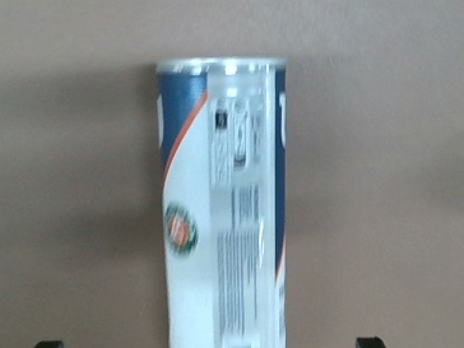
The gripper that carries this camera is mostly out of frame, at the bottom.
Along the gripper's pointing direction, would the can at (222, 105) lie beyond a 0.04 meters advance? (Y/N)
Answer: Y.
